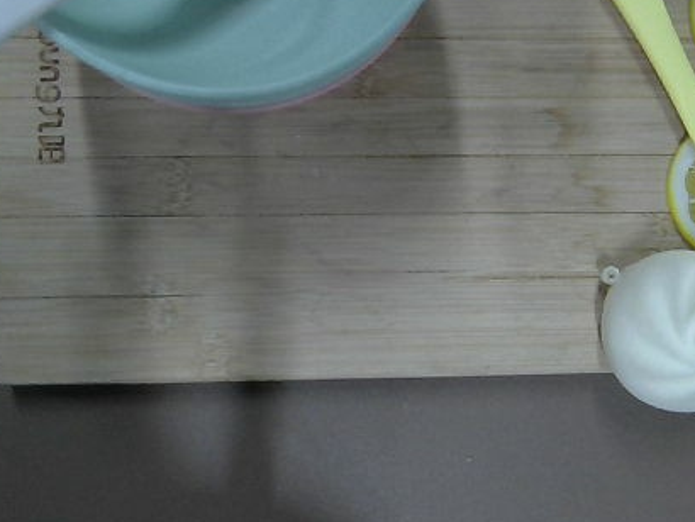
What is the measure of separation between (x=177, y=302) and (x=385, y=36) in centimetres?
14.6

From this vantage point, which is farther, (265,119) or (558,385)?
(558,385)

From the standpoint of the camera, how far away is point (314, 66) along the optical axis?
0.207 m

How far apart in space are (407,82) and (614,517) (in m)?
0.197

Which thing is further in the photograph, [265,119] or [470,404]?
[470,404]

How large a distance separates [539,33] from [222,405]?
193mm

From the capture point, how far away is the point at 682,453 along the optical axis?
32.4 cm

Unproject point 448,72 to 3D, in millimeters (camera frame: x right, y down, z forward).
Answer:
(39, -73, 300)

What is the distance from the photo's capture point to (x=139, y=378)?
0.303 metres

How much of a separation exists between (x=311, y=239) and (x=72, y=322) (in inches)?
3.81

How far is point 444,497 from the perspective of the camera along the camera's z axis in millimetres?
322

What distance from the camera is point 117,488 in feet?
1.042

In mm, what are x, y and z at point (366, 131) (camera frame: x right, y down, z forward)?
(8, -50, 300)

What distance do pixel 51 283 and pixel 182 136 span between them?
75mm

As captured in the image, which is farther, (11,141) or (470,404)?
(470,404)

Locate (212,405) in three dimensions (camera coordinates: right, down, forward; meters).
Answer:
(-0.054, 0.058, 0.317)

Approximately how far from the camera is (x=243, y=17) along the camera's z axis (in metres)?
0.243

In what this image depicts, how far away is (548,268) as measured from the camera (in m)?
0.305

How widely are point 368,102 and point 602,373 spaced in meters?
0.146

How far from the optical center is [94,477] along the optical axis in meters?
0.317

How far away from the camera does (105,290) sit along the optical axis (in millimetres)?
301
